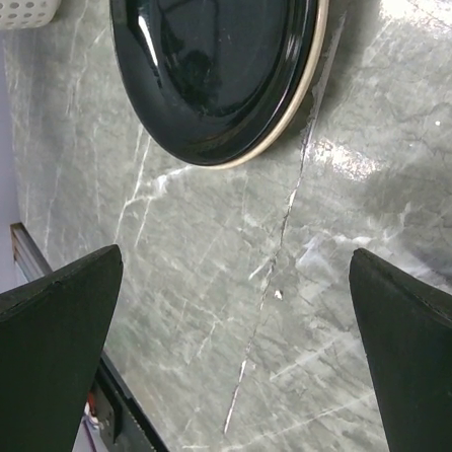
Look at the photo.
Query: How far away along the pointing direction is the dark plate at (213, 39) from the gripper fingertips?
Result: Close to 10.9 cm.
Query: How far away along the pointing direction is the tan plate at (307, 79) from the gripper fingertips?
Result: Close to 5.4 cm.
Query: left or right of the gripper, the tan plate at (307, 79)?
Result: Pretty sure it's right.
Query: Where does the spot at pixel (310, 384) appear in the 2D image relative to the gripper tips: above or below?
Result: The spot at pixel (310, 384) appears below the gripper tips in the 2D image.
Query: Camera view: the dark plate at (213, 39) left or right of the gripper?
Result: That's left.
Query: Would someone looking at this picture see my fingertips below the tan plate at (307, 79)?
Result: Yes.
